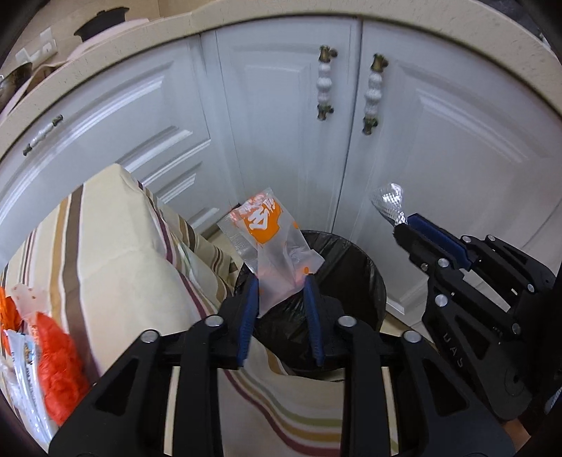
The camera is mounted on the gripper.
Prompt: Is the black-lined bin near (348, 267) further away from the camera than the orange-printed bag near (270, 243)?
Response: Yes.

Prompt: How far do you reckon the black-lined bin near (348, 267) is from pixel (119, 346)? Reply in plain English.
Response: 16.0 inches

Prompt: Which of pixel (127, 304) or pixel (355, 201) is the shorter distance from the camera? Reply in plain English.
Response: Pixel (127, 304) sits closer.

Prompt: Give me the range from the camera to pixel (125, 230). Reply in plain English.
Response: Depth: 6.7 inches.

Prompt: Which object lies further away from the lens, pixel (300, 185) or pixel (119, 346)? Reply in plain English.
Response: Looks like pixel (300, 185).

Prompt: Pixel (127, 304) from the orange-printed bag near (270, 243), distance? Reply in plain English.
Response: Somewhere around 4.7 inches.

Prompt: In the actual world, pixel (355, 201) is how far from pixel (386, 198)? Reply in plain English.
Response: Roughly 9.7 inches.

